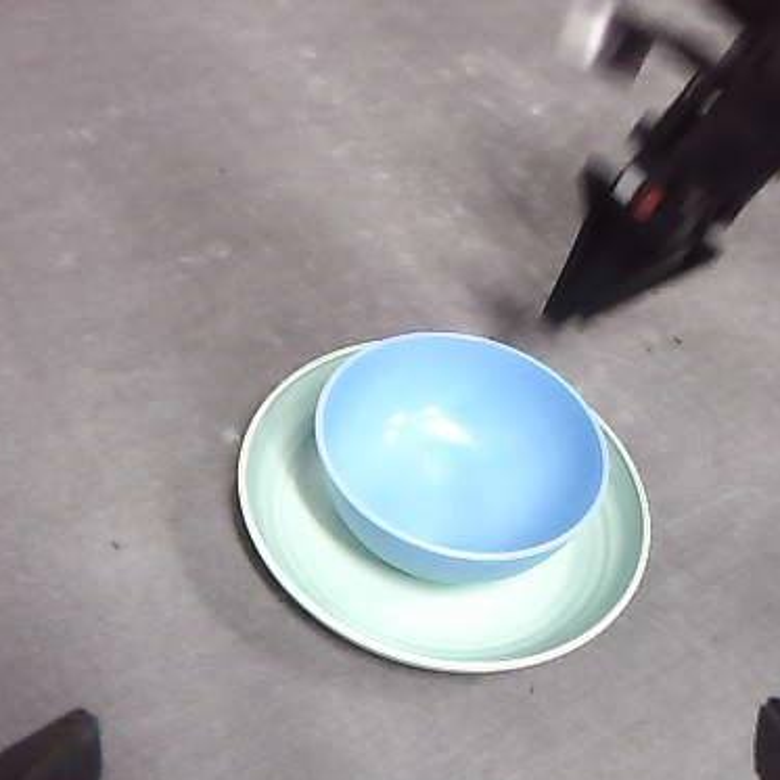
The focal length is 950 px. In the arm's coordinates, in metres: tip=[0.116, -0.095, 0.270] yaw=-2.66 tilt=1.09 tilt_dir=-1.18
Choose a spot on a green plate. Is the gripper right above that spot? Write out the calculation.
Green plate: at (295, 505)
Where the gripper would land: below the image
Offset right in the image ≈ -0.027 m
Offset up in the image ≈ 0.243 m
Image right, in the arm's axes = (cos(yaw), sin(yaw)) = (cos(-2.66), sin(-2.66)) = (-0.886, -0.463)
Image up, in the arm's axes = (-sin(yaw), cos(yaw)) = (0.463, -0.886)
Move = offset right × image right + offset up × image up = -0.027 × (-0.886, -0.463) + 0.243 × (0.463, -0.886) = (0.136, -0.203) m
Goal = tip + move = (0.116, -0.095) + (0.136, -0.203) = (0.252, -0.298) m
Length of the move = √(0.136² + (-0.203)²) = 0.244 m
Lined up (within 0.02 m)? 0.244 ≥ 0.02, so no
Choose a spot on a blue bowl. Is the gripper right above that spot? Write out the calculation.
Blue bowl: at (459, 448)
Where the gripper would land: below the image
Offset right in the image ≈ 0.054 m
Offset up in the image ≈ 0.289 m
Image right, in the arm's axes = (cos(yaw), sin(yaw)) = (cos(-2.66), sin(-2.66)) = (-0.886, -0.463)
Image up, in the arm's axes = (-sin(yaw), cos(yaw)) = (0.463, -0.886)
Move = offset right × image right + offset up × image up = 0.054 × (-0.886, -0.463) + 0.289 × (0.463, -0.886) = (0.086, -0.281) m
Goal = tip + move = (0.116, -0.095) + (0.086, -0.281) = (0.202, -0.376) m
Length of the move = √(0.086² + (-0.281)²) = 0.294 m
Lined up (within 0.02 m)? 0.294 ≥ 0.02, so no
